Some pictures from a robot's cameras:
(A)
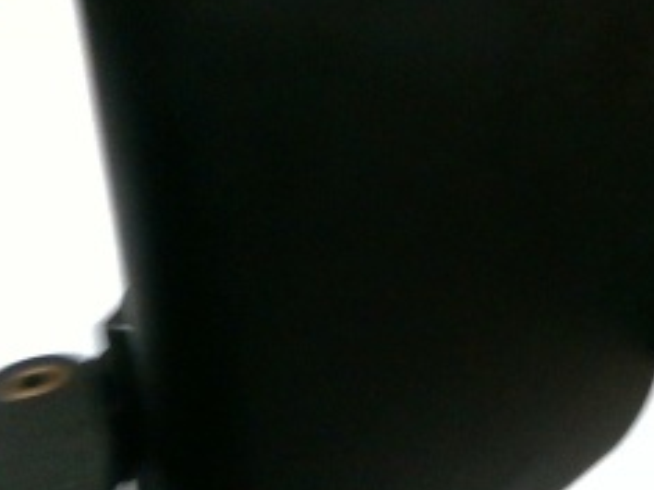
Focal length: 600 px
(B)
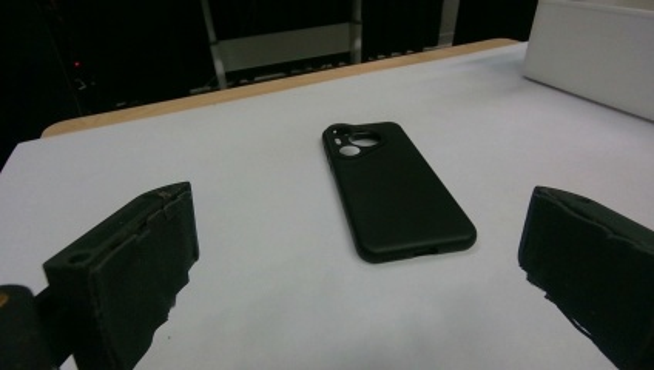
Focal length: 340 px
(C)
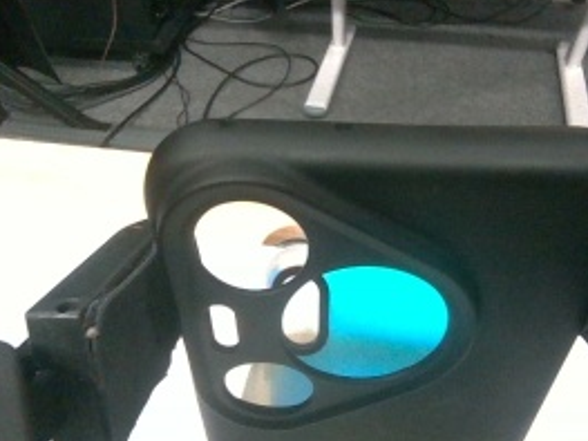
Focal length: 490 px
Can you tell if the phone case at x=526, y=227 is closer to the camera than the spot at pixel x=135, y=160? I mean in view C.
yep
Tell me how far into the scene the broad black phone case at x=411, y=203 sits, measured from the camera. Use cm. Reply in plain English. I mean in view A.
5.7 centimetres, roughly.
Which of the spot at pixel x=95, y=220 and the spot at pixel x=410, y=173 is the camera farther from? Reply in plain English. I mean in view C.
It would be the spot at pixel x=95, y=220.
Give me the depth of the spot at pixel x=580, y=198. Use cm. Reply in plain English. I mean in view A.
Around 6.7 centimetres.
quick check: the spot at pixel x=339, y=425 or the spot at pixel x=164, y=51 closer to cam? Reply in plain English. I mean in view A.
Going with the spot at pixel x=164, y=51.
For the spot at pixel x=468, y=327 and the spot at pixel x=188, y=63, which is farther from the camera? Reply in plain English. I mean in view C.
Looks like the spot at pixel x=188, y=63.
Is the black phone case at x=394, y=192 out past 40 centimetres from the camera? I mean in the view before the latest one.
nope
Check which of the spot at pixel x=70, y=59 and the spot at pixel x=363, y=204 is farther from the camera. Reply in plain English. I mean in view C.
That's the spot at pixel x=70, y=59.
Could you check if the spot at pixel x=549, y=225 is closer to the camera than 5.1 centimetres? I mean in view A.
nope
